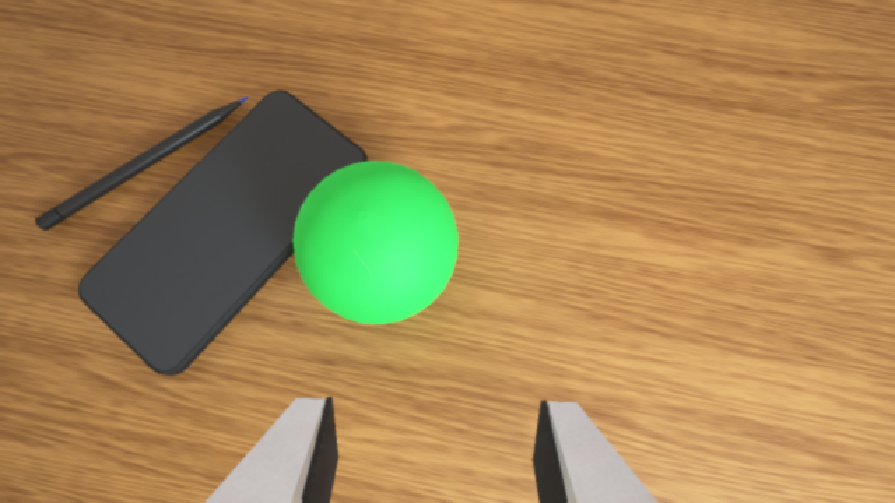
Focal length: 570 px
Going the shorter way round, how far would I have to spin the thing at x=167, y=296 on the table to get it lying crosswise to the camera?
50 deg
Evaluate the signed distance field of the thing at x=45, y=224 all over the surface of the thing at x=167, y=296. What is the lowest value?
0.3 inches
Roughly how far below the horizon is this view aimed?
74 deg
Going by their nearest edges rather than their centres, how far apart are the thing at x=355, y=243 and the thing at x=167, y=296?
0.5 inches
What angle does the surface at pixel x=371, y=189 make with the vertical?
69 deg
